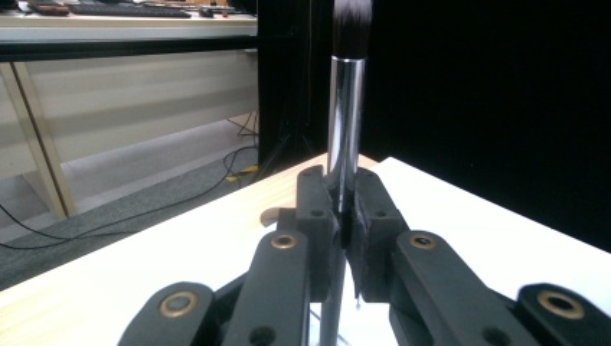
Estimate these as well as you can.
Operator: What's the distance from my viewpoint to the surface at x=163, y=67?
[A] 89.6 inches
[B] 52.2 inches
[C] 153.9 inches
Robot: B
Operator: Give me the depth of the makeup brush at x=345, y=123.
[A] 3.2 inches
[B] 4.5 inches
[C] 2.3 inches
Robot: A
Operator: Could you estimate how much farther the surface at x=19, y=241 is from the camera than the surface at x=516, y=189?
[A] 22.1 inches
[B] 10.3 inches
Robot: B
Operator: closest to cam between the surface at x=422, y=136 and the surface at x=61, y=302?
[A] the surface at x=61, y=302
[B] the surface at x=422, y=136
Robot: A
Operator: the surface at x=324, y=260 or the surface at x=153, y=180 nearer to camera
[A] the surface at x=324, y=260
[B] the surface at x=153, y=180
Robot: A
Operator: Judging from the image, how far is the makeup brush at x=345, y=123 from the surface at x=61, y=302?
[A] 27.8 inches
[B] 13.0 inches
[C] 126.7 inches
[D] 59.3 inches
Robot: B
